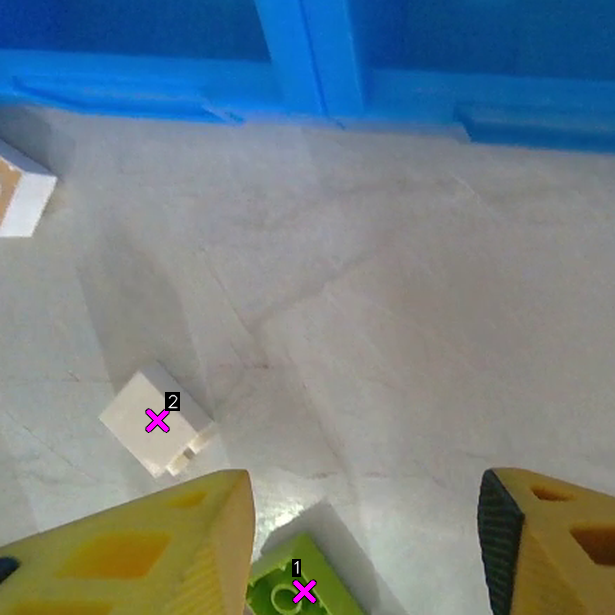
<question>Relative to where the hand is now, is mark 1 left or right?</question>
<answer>left</answer>
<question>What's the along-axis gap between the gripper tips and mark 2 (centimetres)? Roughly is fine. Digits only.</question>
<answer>12</answer>
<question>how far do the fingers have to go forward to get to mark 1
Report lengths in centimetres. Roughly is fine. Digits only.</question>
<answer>8</answer>
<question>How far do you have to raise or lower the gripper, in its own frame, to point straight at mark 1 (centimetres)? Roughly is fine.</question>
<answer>14 down</answer>
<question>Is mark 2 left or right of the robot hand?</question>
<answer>left</answer>
